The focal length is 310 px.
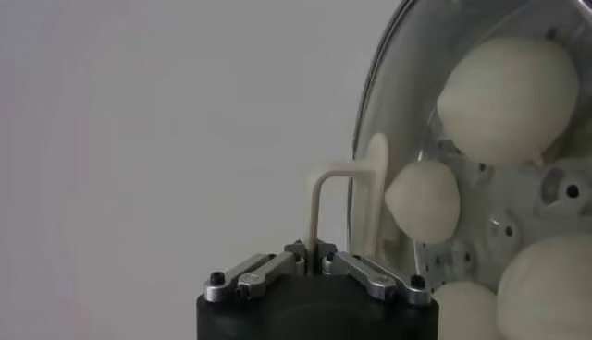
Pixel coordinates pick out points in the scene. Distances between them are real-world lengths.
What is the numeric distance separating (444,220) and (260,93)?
32.4cm

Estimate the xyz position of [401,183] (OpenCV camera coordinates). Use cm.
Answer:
(8.8, 1.0, 25.6)

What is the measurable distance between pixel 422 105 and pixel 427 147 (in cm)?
3.9

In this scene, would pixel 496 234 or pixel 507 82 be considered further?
pixel 496 234

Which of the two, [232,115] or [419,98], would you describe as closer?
[419,98]

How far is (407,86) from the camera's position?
0.834 feet

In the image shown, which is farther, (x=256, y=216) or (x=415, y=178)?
(x=256, y=216)

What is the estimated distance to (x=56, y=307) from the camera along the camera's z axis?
497mm

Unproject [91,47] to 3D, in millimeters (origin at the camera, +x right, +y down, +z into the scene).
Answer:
(-295, -177, 430)

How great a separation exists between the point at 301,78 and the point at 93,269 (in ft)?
1.49

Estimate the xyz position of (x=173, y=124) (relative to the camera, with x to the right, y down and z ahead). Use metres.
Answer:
(-0.187, -0.071, 0.457)

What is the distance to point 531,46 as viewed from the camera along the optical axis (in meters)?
0.16

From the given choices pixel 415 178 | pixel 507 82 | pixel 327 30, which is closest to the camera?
pixel 507 82

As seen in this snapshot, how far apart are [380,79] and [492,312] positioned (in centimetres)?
18.1

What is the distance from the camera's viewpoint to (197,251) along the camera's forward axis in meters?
0.50

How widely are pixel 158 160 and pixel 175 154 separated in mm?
27

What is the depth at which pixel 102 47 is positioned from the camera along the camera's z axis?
0.43m

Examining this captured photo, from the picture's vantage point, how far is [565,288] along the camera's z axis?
11.9 centimetres

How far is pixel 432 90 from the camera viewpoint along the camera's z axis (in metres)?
0.25

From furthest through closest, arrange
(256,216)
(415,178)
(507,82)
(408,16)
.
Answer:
(256,216), (415,178), (408,16), (507,82)

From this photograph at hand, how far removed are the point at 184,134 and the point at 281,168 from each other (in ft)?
0.52

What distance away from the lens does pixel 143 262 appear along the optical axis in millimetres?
498

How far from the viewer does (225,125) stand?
46.3 centimetres
